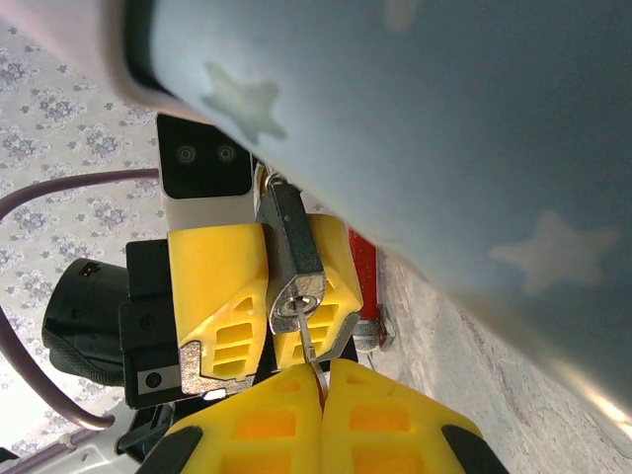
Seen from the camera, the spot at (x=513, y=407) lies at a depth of 8 inches.
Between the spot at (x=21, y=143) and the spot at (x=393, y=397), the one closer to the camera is the spot at (x=393, y=397).
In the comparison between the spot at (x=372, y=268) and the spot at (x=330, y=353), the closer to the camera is the spot at (x=330, y=353).
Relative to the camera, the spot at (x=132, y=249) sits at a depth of 6 inches.
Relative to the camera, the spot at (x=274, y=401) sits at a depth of 3 inches.
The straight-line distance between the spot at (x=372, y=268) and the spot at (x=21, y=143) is 23 inches.
